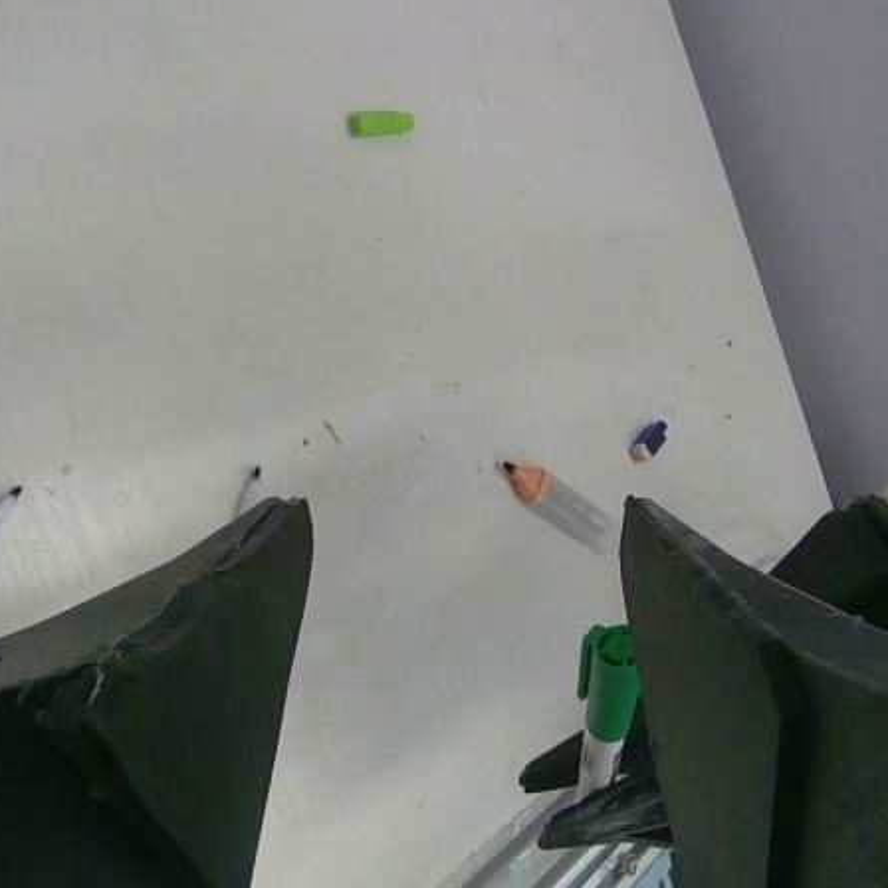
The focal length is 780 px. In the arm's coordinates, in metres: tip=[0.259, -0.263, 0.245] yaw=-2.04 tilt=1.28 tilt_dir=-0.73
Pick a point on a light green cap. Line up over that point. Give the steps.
Light green cap: at (375, 123)
Spot straight below the gripper: (107, 589)
Offset right in the picture ≈ 0.104 m
Offset up in the picture ≈ 0.266 m
Picture right, in the arm's axes = (cos(yaw), sin(yaw)) = (cos(-2.04), sin(-2.04)) = (-0.452, -0.892)
Picture up, in the arm's axes = (-sin(yaw), cos(yaw)) = (0.892, -0.452)
Move = offset right × picture right + offset up × picture up = 0.104 × (-0.452, -0.892) + 0.266 × (0.892, -0.452) = (0.190, -0.213) m
Target = tip + move = (0.259, -0.263) + (0.190, -0.213) = (0.449, -0.476) m
Length of the move = √(0.190² + (-0.213)²) = 0.285 m
Lined up before the move (within 0.02 m)? 0.285 ≥ 0.02, so no
